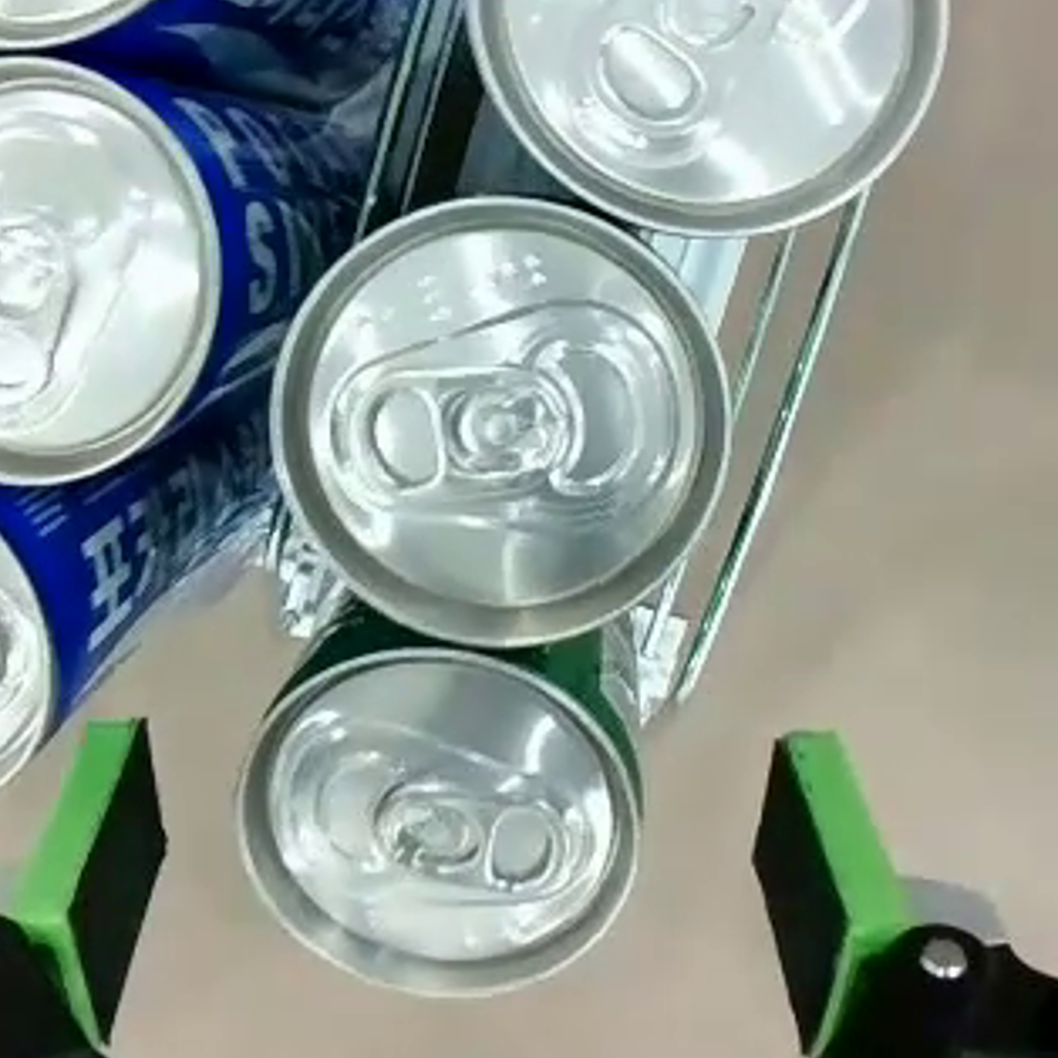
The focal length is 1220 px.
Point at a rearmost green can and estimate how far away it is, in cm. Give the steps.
Pixel: (439, 813)
Opposite edges: (240, 820), (635, 820)
Size in the image = 635 - 240 = 395 px
Actual size: about 5.2 cm
Depth = focal length * actual size / size in the image = 1220 * 5.2 / 395 = 16.1 cm
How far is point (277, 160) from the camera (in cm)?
17.3
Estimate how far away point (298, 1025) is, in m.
0.329
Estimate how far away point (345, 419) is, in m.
0.140
